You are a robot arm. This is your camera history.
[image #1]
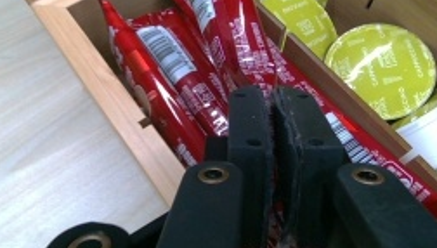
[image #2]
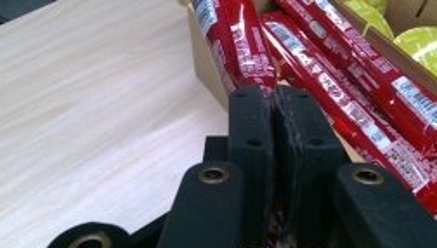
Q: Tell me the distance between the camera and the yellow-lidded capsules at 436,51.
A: 244 millimetres
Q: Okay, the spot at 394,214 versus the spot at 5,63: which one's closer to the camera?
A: The spot at 394,214
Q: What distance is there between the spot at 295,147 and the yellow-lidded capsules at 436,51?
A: 217 millimetres
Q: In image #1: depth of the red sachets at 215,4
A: 133 millimetres
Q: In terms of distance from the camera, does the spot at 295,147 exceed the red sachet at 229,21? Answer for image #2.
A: No
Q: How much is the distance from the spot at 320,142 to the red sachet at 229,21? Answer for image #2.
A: 65 millimetres
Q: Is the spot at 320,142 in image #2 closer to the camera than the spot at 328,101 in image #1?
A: Yes
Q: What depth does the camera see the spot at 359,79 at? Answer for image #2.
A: 216 millimetres
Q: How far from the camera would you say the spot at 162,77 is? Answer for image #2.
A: 300 millimetres
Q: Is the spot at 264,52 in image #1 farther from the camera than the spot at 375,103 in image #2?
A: No
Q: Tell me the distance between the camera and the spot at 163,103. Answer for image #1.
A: 143 millimetres
